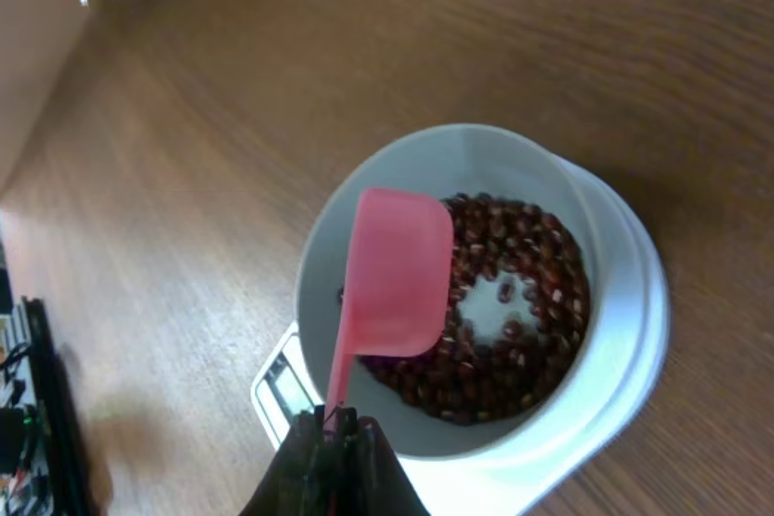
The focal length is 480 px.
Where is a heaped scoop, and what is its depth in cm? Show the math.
Location: (403, 230)
Endpoints: (342, 301), (444, 316)
Apparent size = √((444 - 342)² + (316 - 301)²) = 103 px
Real size ≈ 2.4 cm
Depth = focal length · real size / apparent size = 480 · 2.4 / 103 = 11.2 cm
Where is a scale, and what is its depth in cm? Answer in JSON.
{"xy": [475, 499], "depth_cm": 20.1}
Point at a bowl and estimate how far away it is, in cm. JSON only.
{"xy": [472, 159], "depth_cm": 19.0}
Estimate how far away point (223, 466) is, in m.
0.332
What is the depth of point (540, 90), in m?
0.256
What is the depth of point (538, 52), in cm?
26.2
